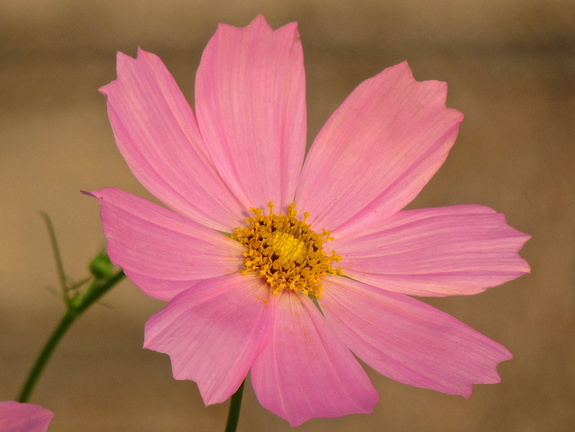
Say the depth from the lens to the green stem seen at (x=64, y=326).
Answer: Measured from the camera, the green stem seen at (x=64, y=326) is 132mm away.
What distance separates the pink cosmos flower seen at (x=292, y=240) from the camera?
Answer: In this image, the depth of the pink cosmos flower seen at (x=292, y=240) is roughly 142mm.
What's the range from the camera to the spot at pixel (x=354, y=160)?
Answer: The estimated depth of the spot at pixel (x=354, y=160) from the camera is 143mm.
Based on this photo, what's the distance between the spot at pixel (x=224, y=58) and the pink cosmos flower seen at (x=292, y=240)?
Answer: The segment joining the spot at pixel (x=224, y=58) and the pink cosmos flower seen at (x=292, y=240) has a length of 32mm.
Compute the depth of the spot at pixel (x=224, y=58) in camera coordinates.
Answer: In this image, the depth of the spot at pixel (x=224, y=58) is roughly 133mm.
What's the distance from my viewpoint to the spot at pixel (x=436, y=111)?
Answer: The estimated depth of the spot at pixel (x=436, y=111) from the camera is 138mm.
